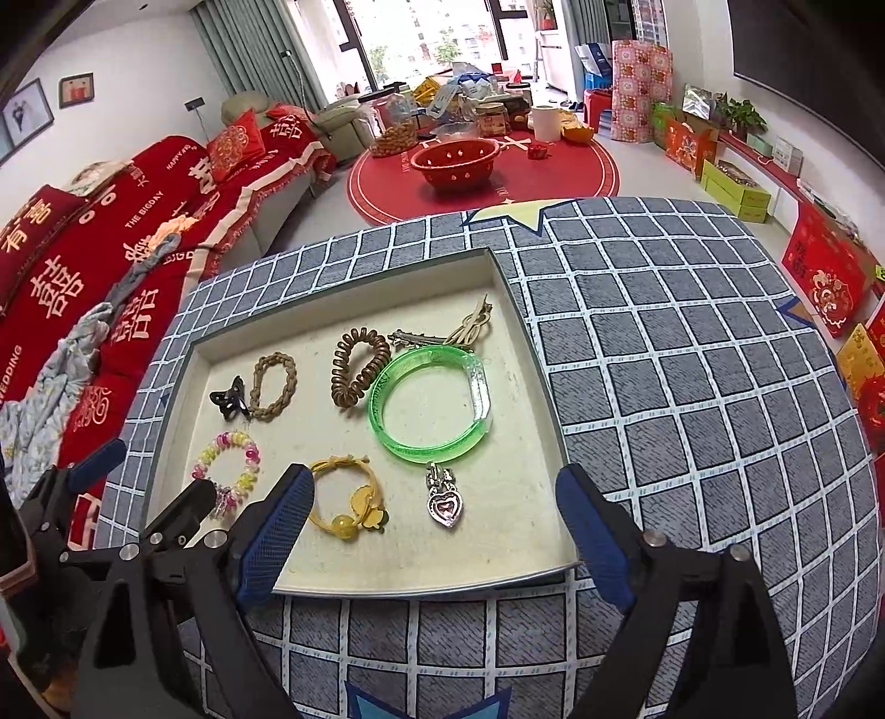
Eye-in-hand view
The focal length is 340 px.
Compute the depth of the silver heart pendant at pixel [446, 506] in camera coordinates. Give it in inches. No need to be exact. ~7 inches
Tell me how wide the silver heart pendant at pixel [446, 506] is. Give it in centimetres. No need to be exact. ~2 centimetres
